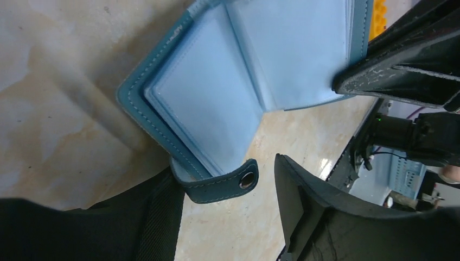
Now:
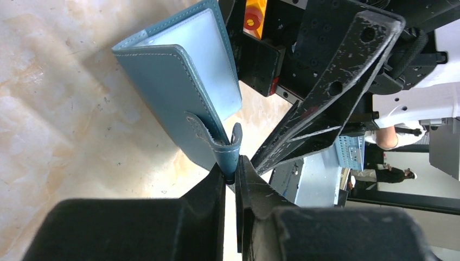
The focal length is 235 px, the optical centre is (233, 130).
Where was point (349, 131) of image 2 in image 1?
[425, 158]
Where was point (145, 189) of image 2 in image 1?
hidden
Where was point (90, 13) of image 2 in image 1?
out of view
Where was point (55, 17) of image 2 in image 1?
out of view
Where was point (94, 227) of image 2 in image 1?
on the gripper
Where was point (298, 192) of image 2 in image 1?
hidden
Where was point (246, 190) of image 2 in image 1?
on the gripper
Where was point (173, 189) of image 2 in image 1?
hidden
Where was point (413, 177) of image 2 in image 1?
out of view
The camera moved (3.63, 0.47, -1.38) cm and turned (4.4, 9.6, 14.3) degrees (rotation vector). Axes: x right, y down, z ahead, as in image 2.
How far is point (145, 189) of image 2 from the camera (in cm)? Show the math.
In image 1: hidden, so can't triangulate
Depth ≈ 18.4 cm
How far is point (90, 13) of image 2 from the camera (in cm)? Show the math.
In image 1: out of view, so can't triangulate
Depth ≈ 15.0 cm
